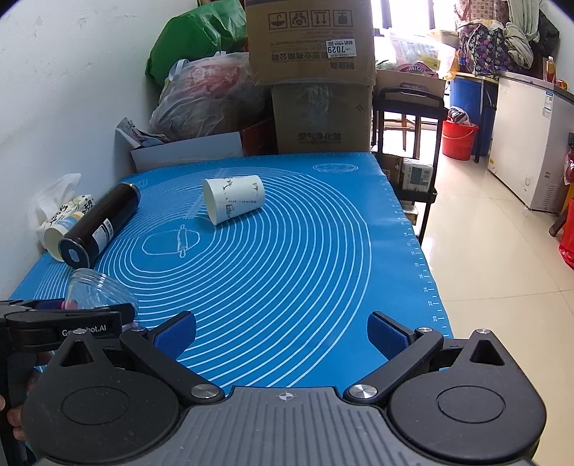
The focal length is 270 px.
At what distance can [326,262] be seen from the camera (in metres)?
0.305

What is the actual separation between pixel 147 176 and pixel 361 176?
537 mm

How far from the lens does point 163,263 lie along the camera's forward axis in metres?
0.331

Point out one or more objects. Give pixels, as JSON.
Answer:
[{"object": "glass cup", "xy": [99, 289]}]

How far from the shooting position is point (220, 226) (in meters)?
0.388

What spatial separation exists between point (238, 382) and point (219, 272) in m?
0.144

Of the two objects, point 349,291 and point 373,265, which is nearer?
point 349,291

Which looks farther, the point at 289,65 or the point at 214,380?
the point at 289,65

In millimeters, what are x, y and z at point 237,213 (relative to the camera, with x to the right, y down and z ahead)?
(-73, -55, 385)

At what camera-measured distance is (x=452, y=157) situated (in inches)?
72.26

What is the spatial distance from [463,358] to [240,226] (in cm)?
34.8

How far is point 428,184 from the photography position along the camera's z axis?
67.9 cm

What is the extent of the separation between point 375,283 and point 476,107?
2395 millimetres

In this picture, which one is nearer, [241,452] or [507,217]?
[241,452]

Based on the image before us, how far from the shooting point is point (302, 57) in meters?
0.447

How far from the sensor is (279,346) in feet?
0.733

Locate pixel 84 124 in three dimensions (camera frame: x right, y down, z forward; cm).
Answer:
(-52.6, -32.7, 48.7)

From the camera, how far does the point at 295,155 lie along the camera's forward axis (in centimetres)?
60.8
